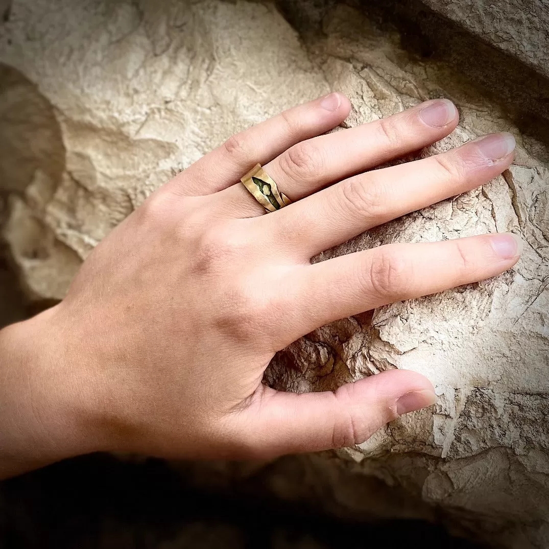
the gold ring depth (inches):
9.9
